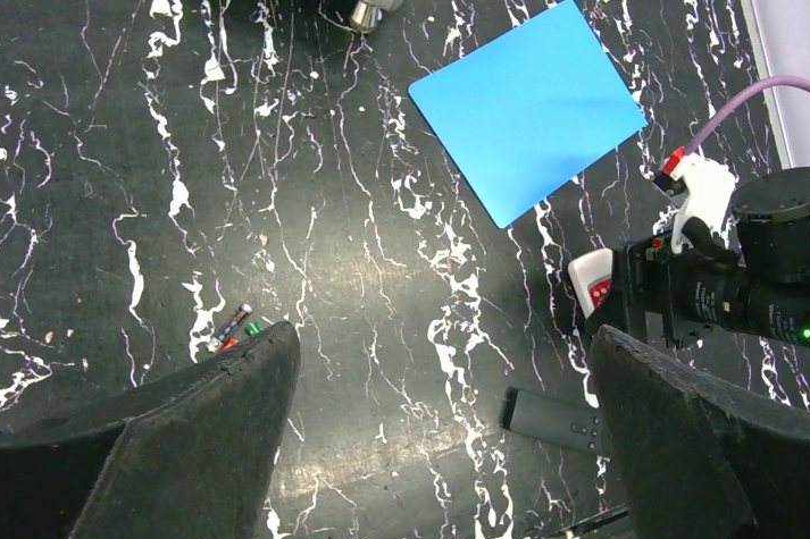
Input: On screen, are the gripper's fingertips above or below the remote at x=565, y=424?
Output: above
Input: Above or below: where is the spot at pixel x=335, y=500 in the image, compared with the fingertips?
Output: below
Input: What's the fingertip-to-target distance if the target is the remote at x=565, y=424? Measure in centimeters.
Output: 34.8 cm
